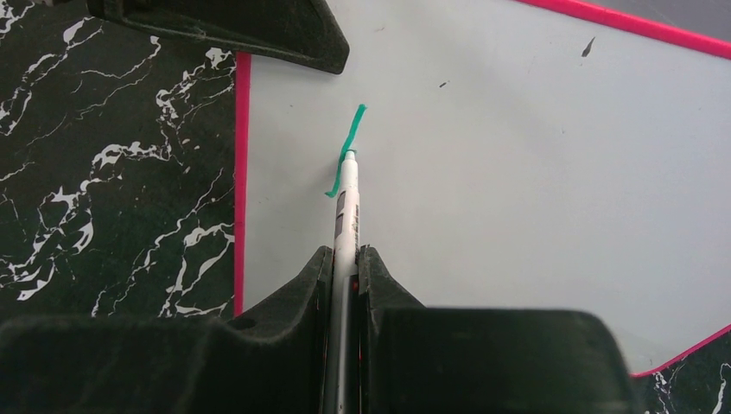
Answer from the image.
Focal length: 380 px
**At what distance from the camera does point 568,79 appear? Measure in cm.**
17.0 centimetres.

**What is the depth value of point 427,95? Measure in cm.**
Looks like 17.3 centimetres.

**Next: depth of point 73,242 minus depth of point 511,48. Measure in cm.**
Around 15.8 centimetres deeper.

